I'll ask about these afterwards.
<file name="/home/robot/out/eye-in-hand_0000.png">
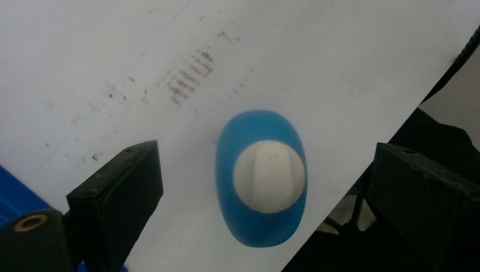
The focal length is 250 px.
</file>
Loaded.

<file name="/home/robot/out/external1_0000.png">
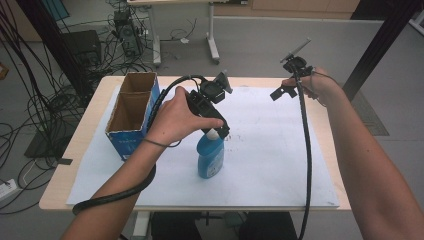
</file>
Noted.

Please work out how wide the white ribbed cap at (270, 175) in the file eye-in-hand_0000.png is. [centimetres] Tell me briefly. Maybe 3.2cm.
